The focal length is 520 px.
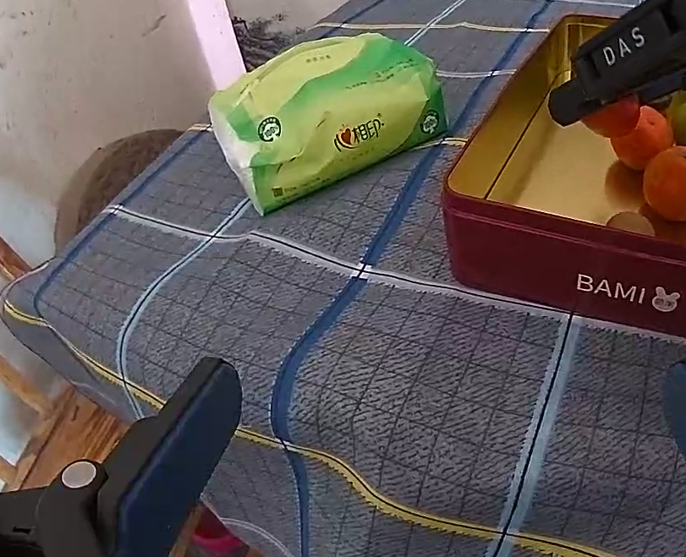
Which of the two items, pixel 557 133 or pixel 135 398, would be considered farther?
pixel 557 133

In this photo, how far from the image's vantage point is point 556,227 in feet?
0.607

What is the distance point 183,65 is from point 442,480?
1072 millimetres

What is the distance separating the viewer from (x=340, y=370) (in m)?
0.217

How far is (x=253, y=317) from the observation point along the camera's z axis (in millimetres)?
252

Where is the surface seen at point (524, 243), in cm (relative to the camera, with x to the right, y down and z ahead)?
(7.2, -1.4, 19.8)

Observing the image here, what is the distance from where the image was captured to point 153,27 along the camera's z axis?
0.933 m

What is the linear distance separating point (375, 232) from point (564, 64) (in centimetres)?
21.7

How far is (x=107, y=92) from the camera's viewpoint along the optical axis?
2.898 ft

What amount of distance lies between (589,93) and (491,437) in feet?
0.428

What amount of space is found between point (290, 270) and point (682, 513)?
8.26 inches

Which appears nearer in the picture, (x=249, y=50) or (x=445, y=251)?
(x=445, y=251)

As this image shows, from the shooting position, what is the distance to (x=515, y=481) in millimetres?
171

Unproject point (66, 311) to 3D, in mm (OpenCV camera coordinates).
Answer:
(-175, 25, 294)

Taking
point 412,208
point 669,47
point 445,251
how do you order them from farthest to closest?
point 412,208 > point 445,251 > point 669,47

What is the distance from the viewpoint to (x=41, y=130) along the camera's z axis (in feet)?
2.563

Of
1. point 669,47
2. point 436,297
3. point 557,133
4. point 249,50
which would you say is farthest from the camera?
point 249,50

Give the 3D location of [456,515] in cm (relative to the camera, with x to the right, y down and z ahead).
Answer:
(3.8, 8.9, 17.7)

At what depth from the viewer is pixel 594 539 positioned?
151mm

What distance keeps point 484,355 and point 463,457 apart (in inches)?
1.84

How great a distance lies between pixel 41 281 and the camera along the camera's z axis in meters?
0.327

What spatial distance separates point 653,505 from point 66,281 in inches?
13.50

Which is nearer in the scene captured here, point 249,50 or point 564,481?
point 564,481
